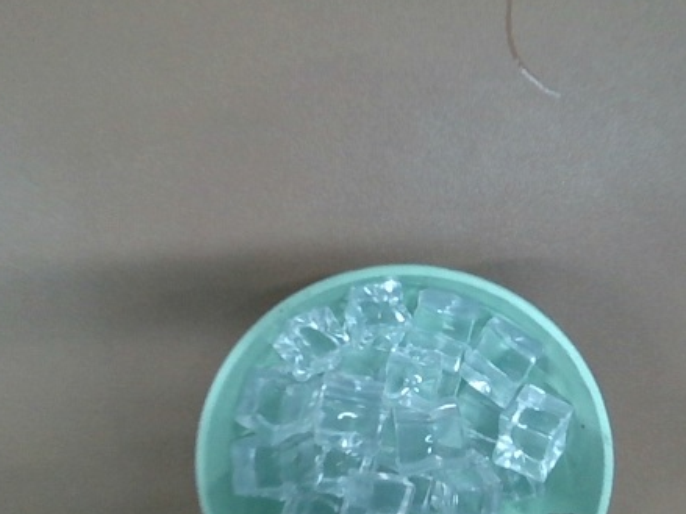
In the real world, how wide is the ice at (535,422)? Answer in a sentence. Edge to edge, the ice at (535,422) spans 2.3 centimeters.
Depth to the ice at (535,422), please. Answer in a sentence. Relative to the camera, the ice at (535,422) sits at a depth of 21.1 centimeters.
